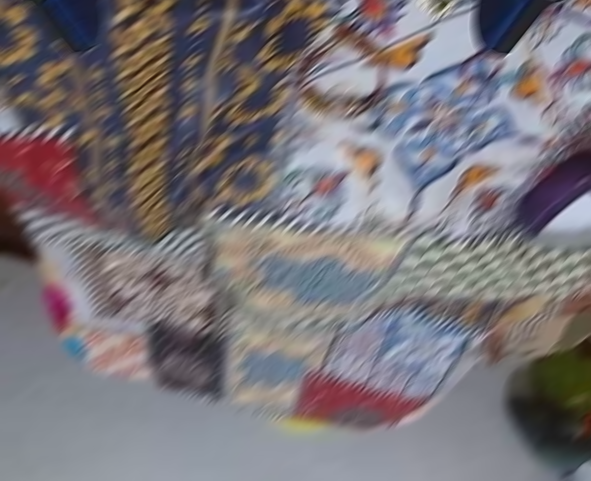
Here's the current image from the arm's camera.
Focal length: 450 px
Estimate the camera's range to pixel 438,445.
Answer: around 1.52 metres
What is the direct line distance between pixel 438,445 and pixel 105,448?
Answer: around 1.18 metres
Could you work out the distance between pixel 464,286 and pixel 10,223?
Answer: around 1.70 metres
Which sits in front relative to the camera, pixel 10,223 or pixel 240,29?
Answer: pixel 240,29
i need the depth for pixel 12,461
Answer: around 1.18 metres
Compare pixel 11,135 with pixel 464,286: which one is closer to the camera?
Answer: pixel 11,135
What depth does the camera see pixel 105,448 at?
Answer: around 1.30 metres
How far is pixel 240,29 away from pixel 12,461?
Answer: around 1.63 metres
